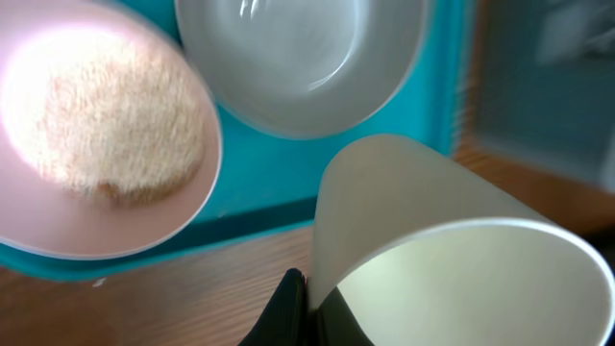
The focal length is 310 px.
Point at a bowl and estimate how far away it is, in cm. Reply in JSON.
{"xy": [299, 58], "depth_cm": 18.3}
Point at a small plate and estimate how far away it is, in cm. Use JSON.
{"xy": [204, 165], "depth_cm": 16.9}
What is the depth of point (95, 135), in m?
0.165
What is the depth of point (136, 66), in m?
0.152
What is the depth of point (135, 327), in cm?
23.6
